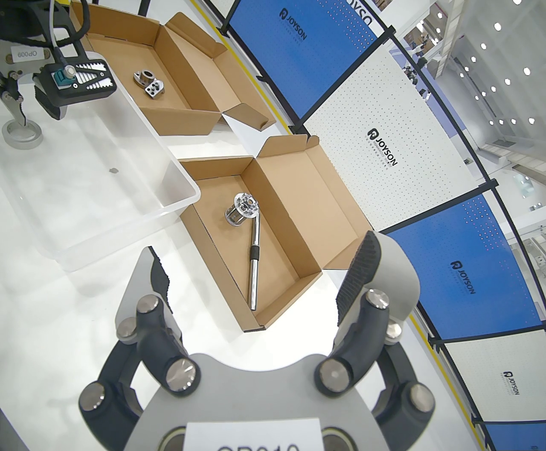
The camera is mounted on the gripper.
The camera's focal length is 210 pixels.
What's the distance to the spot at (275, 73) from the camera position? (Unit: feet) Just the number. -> 6.5
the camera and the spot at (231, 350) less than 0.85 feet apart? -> Nope.
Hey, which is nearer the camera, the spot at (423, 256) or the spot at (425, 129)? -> spot at (425, 129)
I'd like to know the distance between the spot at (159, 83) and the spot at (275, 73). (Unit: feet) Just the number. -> 6.4
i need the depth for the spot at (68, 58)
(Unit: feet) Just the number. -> 0.6
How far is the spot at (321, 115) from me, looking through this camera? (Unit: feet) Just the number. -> 6.4
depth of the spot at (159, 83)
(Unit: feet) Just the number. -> 1.5
